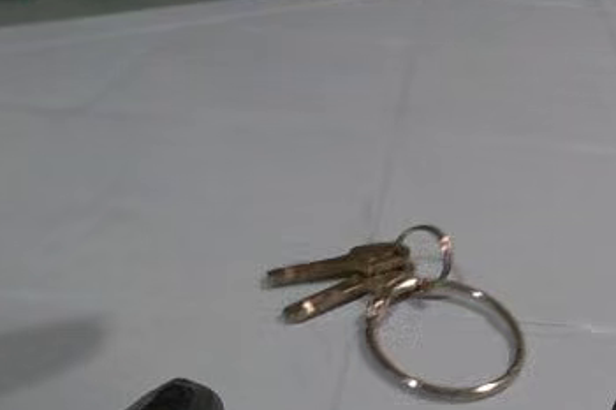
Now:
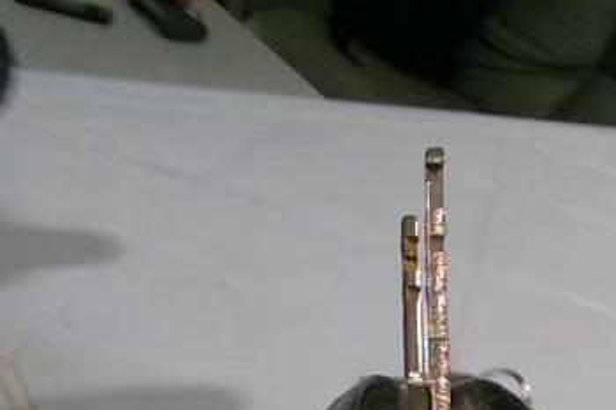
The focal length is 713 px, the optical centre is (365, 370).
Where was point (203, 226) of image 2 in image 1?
[85, 153]
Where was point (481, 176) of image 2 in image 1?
[402, 39]
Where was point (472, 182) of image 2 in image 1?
[391, 46]
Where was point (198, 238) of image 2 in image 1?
[79, 166]
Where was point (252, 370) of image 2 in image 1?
[143, 286]
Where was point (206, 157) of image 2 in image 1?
[87, 83]
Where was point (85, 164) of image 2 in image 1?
out of view
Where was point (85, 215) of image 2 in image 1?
out of view
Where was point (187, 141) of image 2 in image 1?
[65, 72]
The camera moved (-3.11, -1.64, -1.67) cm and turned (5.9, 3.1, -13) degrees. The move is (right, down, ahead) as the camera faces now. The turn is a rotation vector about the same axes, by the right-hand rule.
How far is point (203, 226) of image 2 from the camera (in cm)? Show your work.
Match in image 1: (85, 153)
Lens distortion: small
Corrected for the turn = (85, 153) rotated by (-5.9, -3.1, 13) degrees = (97, 166)
Parallax in x = 97 - 203 = -106 px
Pixels from centre = 97 - 365 = -268 px
Depth = (focal length * move right - pixels from centre * move ahead) / parallax = (713 * (-3.11) - (-268) * (-1.67)) / (-106) = (-2217.43 - 447.56) / (-106) = -2664.99 / (-106) = 25.1 cm
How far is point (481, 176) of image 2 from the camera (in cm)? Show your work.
Match in image 1: (402, 39)
Lens distortion: small
Corrected for the turn = (402, 39) rotated by (-5.9, -3.1, 13) degrees = (425, 137)
Parallax in x = 425 - 481 = -56 px
Pixels from centre = 425 - 365 = 60 px
Depth = (focal length * move right - pixels from centre * move ahead) / parallax = (713 * (-3.11) - 60 * (-1.67)) / (-56) = (-2217.43 - (-100.2)) / (-56) = -2117.23 / (-56) = 37.8 cm
